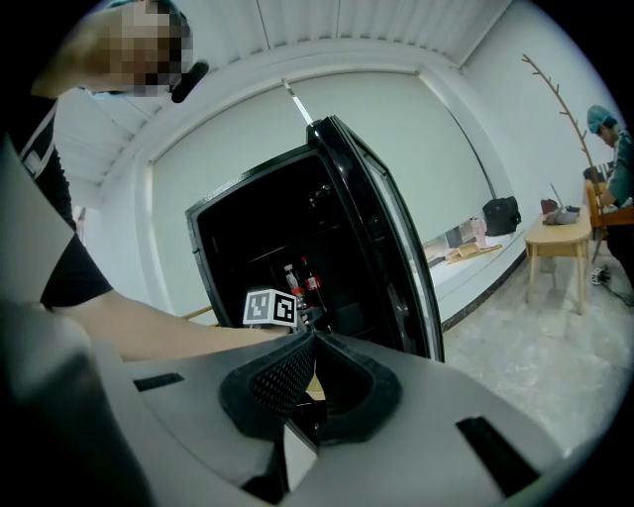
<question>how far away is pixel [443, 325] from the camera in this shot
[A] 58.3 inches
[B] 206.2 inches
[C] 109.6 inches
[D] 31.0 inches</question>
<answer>[D] 31.0 inches</answer>
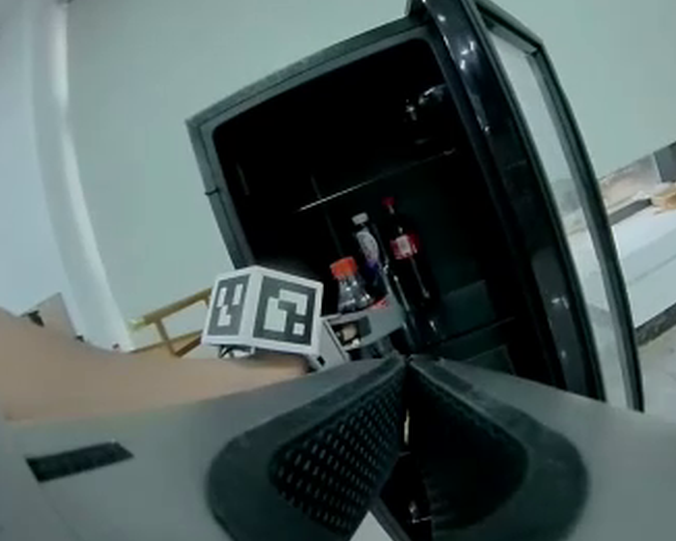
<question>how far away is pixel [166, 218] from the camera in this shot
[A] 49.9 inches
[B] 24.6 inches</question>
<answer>[A] 49.9 inches</answer>
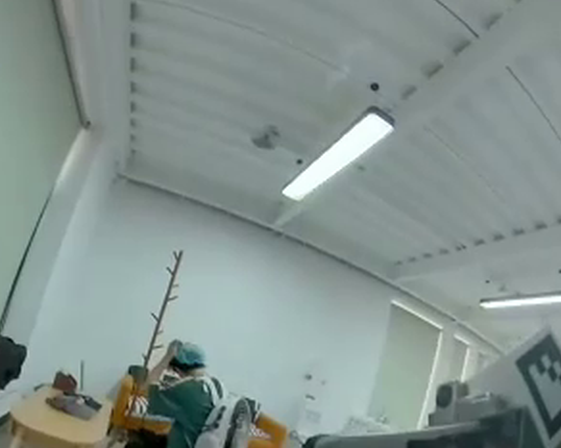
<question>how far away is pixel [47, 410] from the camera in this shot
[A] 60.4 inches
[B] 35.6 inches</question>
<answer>[B] 35.6 inches</answer>
